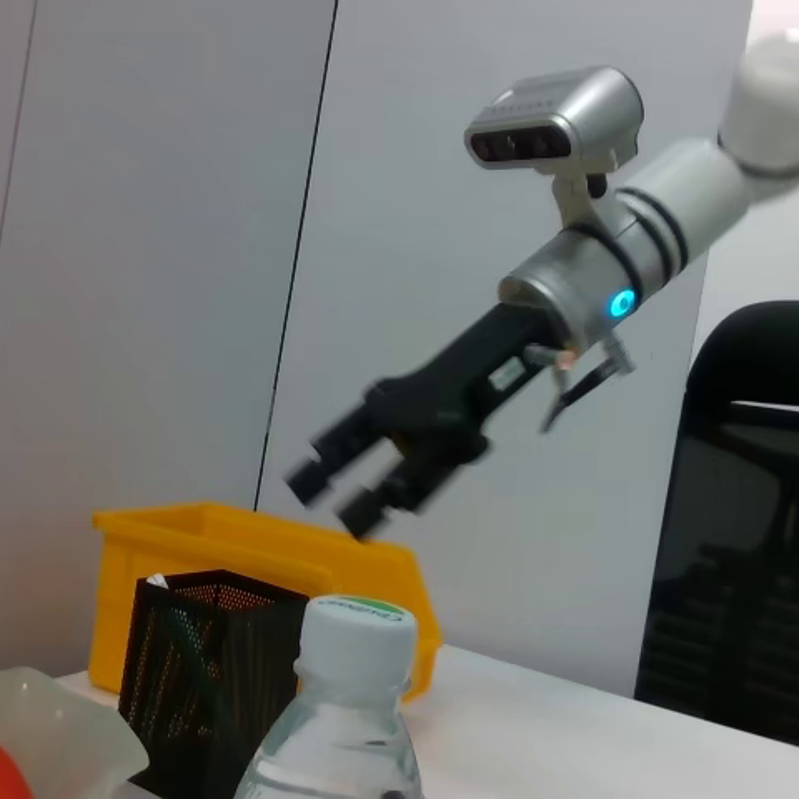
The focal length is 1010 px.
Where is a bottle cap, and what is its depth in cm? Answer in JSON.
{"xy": [357, 641], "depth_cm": 26.9}
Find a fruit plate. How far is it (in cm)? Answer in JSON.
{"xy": [75, 749], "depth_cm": 49.4}
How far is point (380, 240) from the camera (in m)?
1.00
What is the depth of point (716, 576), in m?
1.73
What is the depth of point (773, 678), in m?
1.61
